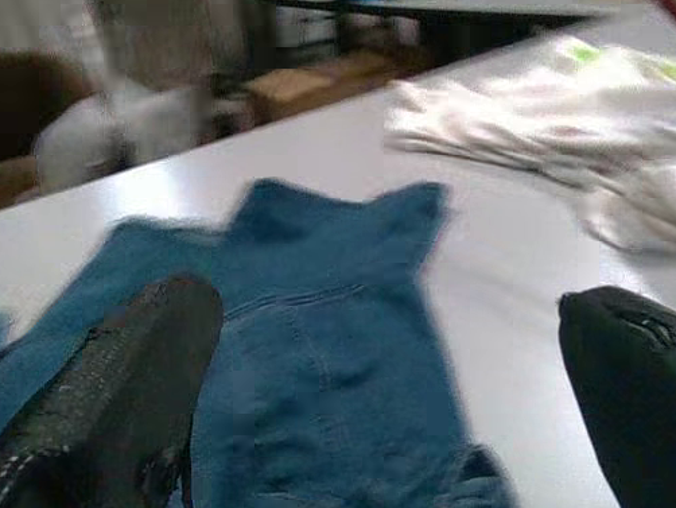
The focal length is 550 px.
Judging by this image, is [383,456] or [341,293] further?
[341,293]

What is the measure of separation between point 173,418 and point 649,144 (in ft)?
1.281

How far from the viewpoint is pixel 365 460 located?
21.4 cm

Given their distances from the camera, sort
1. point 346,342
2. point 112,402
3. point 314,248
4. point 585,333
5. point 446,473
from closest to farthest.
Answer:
point 112,402
point 585,333
point 446,473
point 346,342
point 314,248

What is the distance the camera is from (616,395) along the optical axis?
3.11 inches

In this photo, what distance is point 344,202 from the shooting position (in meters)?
0.436

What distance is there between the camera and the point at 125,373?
0.066 metres

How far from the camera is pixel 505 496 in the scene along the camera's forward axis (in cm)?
18.7

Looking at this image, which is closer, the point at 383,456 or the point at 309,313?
the point at 383,456

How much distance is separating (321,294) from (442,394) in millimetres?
106

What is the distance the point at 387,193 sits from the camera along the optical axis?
1.416ft

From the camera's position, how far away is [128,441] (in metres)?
0.066

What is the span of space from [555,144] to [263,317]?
278mm

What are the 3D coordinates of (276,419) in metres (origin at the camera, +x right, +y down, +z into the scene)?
(-0.026, 0.072, 0.239)

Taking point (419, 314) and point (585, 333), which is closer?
point (585, 333)

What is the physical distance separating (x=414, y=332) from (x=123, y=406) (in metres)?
0.242

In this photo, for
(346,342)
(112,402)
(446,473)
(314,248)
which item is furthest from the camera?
(314,248)

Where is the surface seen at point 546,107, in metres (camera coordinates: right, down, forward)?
(0.196, -0.138, 0.515)

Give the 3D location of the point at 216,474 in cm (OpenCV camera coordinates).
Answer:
(-4.5, 8.2, 20.4)

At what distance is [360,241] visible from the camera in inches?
15.18

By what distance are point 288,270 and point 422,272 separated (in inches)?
3.44

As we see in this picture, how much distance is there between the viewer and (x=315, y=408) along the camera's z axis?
0.247m

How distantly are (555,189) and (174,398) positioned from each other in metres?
0.406
